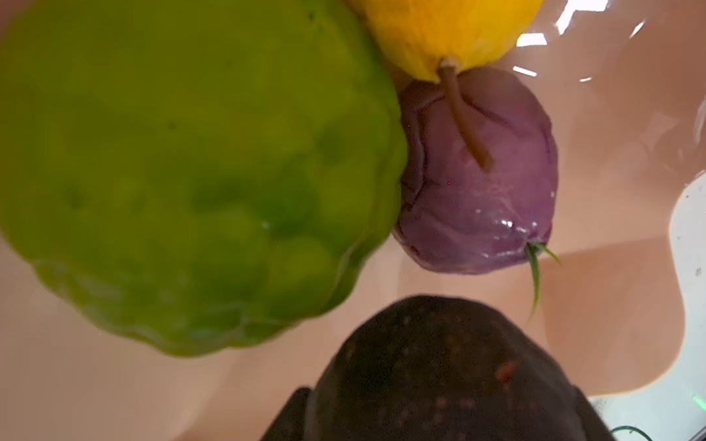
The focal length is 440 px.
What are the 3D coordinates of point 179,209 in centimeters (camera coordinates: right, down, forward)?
(-2.3, -0.2, 6.8)

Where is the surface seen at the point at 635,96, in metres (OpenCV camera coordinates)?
(0.098, -0.040, 0.135)

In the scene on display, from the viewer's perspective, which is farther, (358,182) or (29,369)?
(29,369)

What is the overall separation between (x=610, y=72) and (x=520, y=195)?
66 millimetres

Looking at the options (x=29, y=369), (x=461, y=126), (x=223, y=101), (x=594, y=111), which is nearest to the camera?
(x=223, y=101)

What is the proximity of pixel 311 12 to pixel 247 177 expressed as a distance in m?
0.029

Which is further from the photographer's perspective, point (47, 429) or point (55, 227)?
point (47, 429)

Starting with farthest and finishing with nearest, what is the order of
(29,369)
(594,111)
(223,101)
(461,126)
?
(594,111)
(29,369)
(461,126)
(223,101)

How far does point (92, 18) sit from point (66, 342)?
0.280 ft

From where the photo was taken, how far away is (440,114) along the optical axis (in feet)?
0.352

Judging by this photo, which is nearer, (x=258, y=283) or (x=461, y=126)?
(x=258, y=283)

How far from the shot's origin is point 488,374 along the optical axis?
68 millimetres

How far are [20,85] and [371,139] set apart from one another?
51 mm

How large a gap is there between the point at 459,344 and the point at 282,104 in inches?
1.76

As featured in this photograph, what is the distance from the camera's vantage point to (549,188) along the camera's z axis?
11.1 cm

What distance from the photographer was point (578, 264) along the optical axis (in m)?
0.161

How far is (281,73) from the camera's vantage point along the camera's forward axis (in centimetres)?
6.7

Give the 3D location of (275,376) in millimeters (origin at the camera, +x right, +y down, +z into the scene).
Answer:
(-23, 46, 156)

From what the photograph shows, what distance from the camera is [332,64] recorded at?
73 mm

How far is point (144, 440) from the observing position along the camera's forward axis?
0.139 m

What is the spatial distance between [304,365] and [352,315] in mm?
22

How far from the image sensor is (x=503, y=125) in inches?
4.15

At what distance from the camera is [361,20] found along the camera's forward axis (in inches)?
3.61
